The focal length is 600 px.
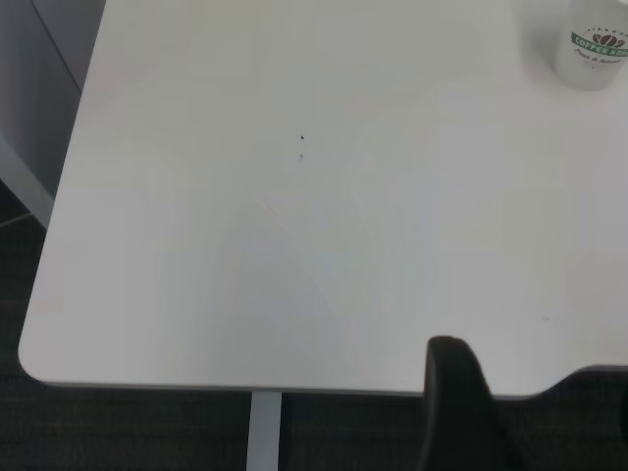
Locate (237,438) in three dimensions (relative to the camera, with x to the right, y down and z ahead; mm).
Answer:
(-188, 445, 1373)

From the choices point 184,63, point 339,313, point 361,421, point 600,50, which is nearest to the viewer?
point 339,313

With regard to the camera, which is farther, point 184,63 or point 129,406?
point 129,406

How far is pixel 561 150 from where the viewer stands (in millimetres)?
569

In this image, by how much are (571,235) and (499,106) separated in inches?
5.89

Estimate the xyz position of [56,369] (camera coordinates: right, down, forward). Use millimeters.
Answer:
(-214, 103, 493)

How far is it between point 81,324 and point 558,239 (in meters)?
0.415

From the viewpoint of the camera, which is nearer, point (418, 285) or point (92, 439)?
point (418, 285)

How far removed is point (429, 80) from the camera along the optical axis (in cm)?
61.1

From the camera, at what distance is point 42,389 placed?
1438 millimetres

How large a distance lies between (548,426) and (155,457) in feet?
2.910

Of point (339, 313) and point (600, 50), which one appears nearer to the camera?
point (339, 313)

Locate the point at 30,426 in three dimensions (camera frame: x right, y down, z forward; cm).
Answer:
(-66.8, 42.4, 140.0)

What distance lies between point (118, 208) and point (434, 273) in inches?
11.52

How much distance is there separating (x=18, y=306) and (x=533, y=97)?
138.0 centimetres

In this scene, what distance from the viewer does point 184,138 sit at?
1.930 ft

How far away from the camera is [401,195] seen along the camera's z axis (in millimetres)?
553

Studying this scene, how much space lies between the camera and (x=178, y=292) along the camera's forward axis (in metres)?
0.518

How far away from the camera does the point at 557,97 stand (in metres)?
0.596

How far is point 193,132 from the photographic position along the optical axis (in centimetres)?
59.1

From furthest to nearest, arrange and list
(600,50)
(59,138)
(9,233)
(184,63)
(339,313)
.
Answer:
(9,233) → (59,138) → (184,63) → (600,50) → (339,313)

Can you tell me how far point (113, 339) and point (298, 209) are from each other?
0.194 metres

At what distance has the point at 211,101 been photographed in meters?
0.608
